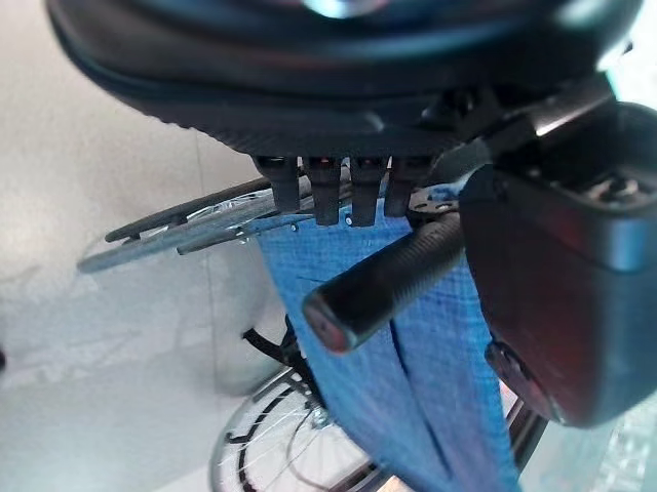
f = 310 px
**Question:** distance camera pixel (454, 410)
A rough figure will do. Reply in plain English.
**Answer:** In camera coordinates, pixel (454, 410) has a depth of 0.30 m.

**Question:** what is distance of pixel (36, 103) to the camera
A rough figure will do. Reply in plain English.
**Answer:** Pixel (36, 103) is at a depth of 0.58 m.

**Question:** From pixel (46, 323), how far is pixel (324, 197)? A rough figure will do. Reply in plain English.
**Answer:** Pixel (46, 323) and pixel (324, 197) sit about 0.75 m from each other.

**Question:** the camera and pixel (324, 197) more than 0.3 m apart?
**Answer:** No

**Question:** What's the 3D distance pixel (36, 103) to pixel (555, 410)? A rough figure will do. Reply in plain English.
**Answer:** Pixel (36, 103) and pixel (555, 410) sit about 0.88 m from each other.

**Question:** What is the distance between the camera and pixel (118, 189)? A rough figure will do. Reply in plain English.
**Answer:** Pixel (118, 189) sits 0.67 m from the camera.

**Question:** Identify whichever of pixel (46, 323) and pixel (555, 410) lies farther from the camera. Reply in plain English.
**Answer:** Of pixel (46, 323) and pixel (555, 410), the one sitting further away is pixel (46, 323).

